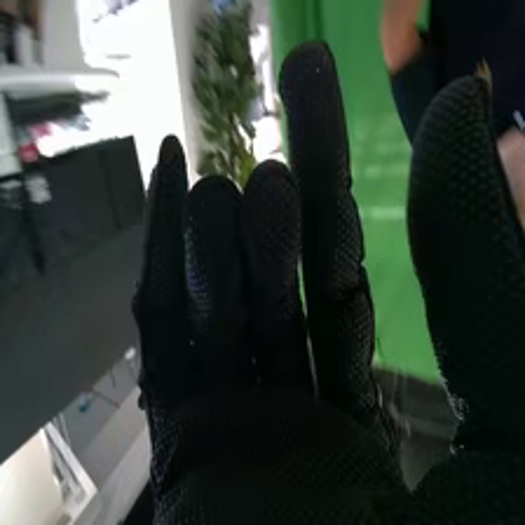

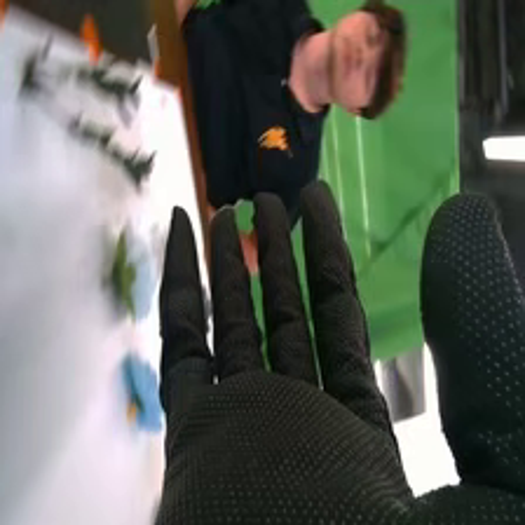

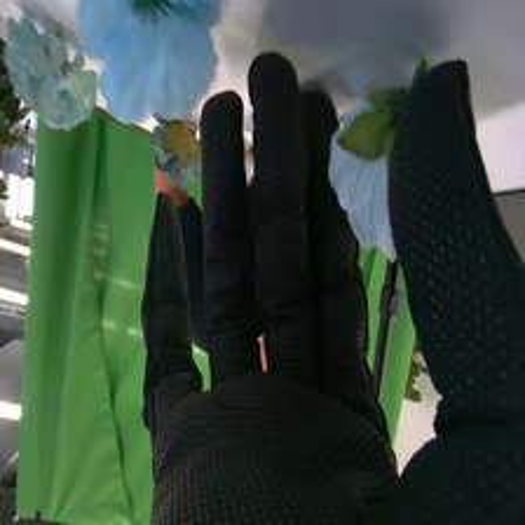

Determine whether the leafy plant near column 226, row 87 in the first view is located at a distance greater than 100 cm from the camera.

yes

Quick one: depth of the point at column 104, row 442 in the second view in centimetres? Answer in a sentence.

The camera is 19.7 cm from the point at column 104, row 442 in the second view.

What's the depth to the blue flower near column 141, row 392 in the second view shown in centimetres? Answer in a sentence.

I'd say 22.7 cm.

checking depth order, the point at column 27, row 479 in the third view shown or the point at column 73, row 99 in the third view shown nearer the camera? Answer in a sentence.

The point at column 73, row 99 in the third view shown is the nearer one.

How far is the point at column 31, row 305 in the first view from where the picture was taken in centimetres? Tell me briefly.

Depth: 60.1 cm.

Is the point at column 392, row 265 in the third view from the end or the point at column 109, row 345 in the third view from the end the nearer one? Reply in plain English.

The point at column 109, row 345 in the third view from the end, it seems.

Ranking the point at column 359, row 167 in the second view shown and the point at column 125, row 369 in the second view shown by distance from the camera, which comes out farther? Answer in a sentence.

That would be the point at column 359, row 167 in the second view shown.

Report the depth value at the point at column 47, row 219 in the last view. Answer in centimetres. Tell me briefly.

About 107.1 cm from the camera.

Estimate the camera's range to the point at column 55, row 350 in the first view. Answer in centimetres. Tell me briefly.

Roughly 64.0 cm from the viewpoint.

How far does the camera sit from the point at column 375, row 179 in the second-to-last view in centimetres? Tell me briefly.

Looks like 129.3 cm.

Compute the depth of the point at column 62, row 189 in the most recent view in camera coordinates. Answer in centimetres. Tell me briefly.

Roughly 108.7 cm.

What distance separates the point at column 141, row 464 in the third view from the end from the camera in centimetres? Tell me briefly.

Close to 278.5 cm.

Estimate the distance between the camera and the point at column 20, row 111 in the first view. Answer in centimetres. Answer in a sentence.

The depth is 56.8 cm.

